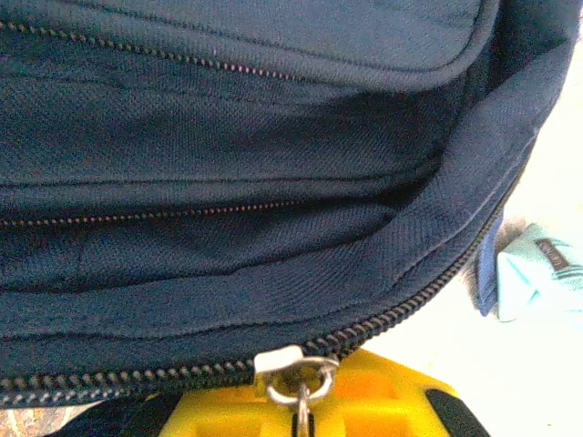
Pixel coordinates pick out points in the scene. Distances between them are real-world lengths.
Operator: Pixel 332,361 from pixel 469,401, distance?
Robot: 20.6 centimetres
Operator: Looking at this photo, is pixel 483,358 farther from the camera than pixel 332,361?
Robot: yes
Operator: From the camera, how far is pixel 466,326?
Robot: 22.3 centimetres
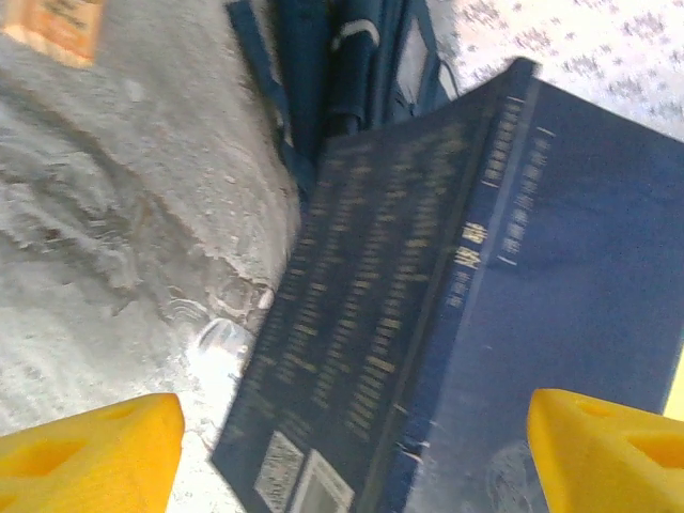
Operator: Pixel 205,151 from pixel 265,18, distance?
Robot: 11.8 centimetres
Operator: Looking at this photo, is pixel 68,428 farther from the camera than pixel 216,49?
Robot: no
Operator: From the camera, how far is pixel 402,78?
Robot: 43.8 centimetres
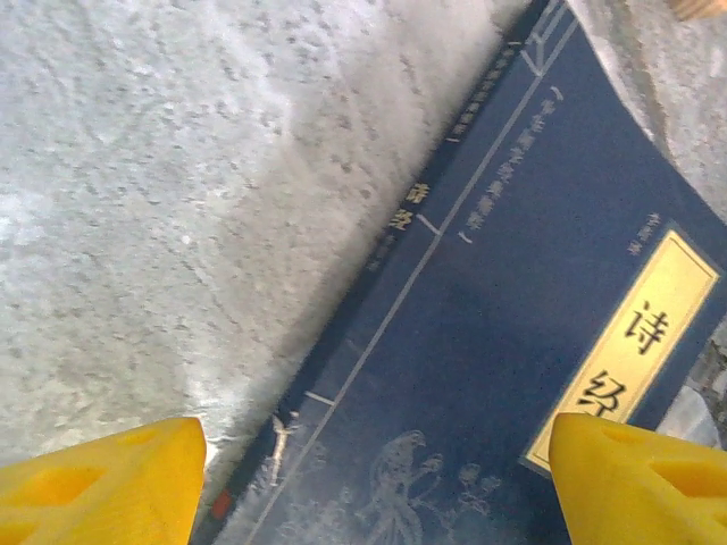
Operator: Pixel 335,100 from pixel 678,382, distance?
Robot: 16.3 centimetres
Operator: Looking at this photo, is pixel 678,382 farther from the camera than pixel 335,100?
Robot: yes
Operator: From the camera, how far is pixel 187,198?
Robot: 9.1 centimetres
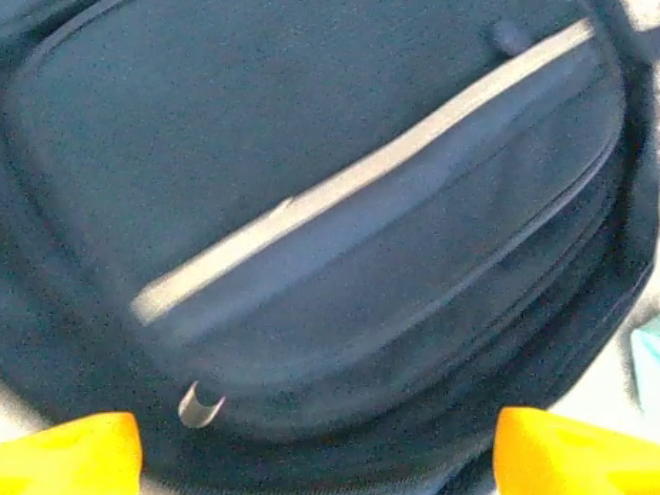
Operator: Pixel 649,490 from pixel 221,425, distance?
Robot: 16.1 centimetres
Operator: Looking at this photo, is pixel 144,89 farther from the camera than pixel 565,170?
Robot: no
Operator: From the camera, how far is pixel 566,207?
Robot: 25.1 centimetres
